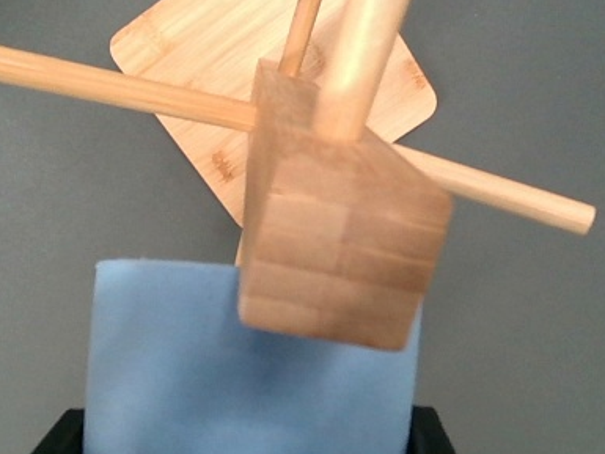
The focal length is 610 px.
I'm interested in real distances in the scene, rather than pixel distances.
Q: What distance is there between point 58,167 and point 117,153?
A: 4 centimetres
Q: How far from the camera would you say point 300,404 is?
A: 12 centimetres
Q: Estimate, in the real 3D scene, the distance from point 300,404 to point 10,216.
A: 37 centimetres
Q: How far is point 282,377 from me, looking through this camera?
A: 12 centimetres
